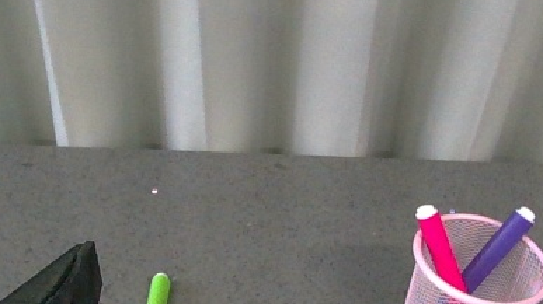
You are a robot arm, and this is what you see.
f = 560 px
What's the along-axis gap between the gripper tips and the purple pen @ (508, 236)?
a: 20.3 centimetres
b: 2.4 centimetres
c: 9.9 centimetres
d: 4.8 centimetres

a

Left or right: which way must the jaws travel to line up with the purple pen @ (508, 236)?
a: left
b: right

b

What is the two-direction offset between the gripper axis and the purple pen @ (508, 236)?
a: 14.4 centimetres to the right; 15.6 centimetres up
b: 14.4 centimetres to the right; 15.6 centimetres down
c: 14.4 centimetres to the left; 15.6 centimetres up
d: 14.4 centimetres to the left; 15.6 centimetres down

b

